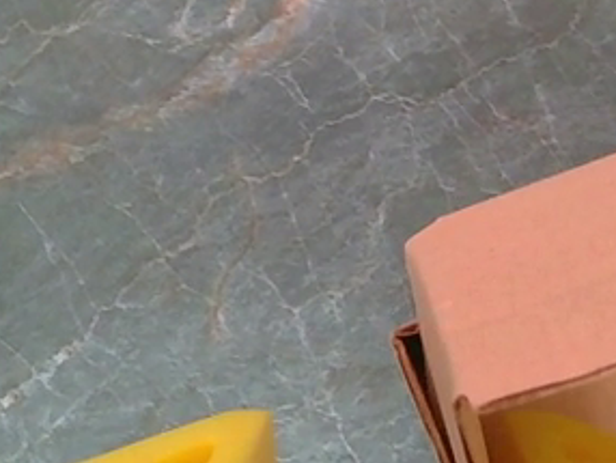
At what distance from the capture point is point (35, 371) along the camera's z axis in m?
0.214

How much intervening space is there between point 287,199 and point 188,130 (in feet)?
0.102

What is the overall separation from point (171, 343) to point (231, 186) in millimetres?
40

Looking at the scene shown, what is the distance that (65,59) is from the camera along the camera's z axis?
0.727 feet

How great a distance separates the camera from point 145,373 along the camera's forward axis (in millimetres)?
210

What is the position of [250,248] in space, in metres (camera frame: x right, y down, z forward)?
(-0.013, 0.004, 0.209)

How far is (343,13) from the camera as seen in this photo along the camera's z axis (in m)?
0.212

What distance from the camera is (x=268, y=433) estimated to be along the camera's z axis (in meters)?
0.091

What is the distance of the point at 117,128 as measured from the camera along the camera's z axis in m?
0.217

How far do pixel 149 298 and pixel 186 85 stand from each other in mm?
54

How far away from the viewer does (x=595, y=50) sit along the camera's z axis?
0.660 ft

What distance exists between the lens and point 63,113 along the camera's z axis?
0.220 m

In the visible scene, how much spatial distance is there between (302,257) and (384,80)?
0.048 m

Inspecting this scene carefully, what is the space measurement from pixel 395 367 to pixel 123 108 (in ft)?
0.307

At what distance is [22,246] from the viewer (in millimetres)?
218

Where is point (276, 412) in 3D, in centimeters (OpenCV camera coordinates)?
(-0.7, 4.2, 20.4)

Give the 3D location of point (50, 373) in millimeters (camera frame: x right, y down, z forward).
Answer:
(-61, 33, 213)

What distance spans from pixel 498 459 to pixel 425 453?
4.45 inches
